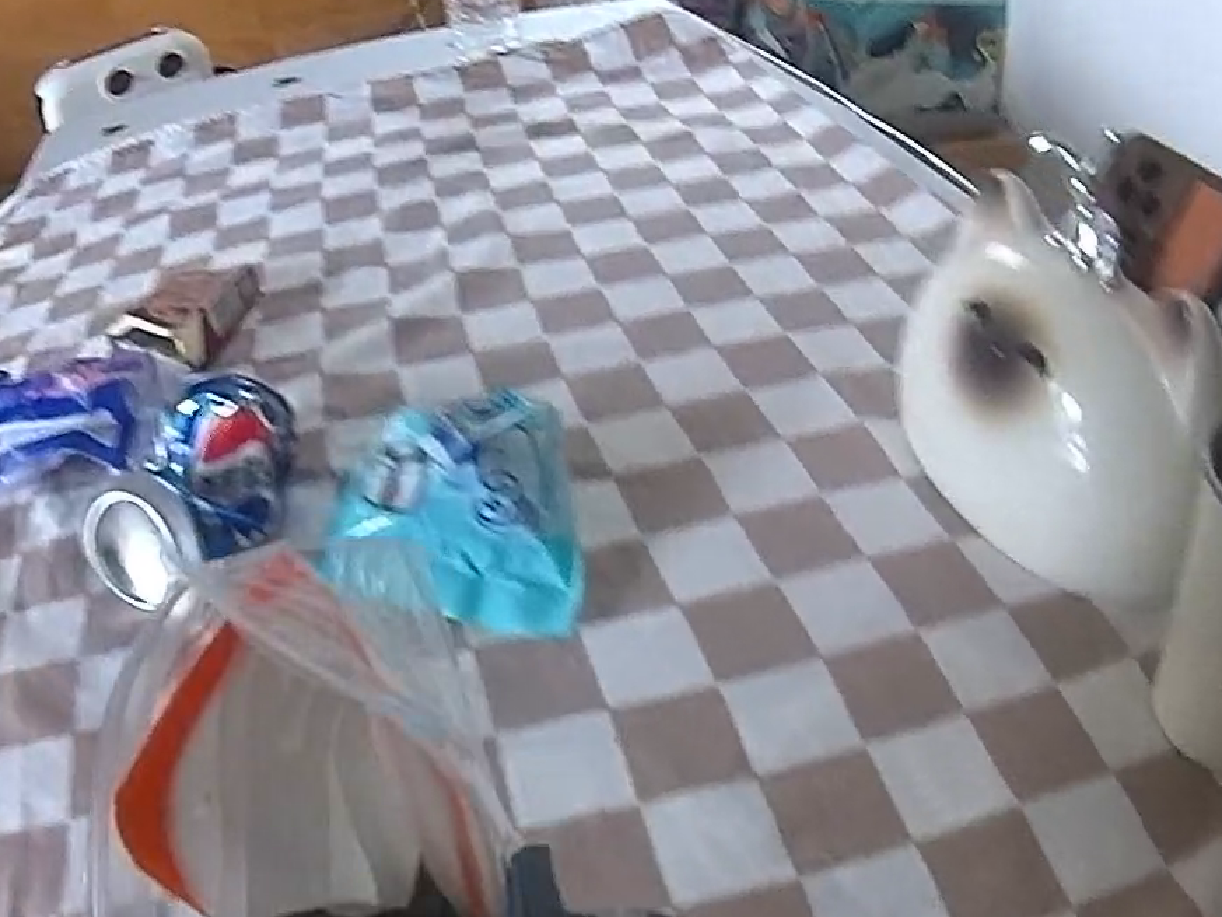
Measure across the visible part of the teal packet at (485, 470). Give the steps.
True span ≈ 8.4 cm
Opposite edges: (441, 609), (511, 391)
Span in pixels = √((511 - 441)² + (609 - 391)²) = 229 px
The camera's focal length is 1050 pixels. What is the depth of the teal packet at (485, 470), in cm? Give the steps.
Depth = focal length × true span / span in pixels = 1050 × 8.4 / 229 = 38.5 cm
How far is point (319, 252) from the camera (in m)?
0.616
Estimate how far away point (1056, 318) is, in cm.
31.7
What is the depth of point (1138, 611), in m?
0.337
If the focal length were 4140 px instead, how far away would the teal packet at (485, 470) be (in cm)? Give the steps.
Depth = focal length × true span / span in pixels = 4140 × 8.4 / 229 = 151.9 cm
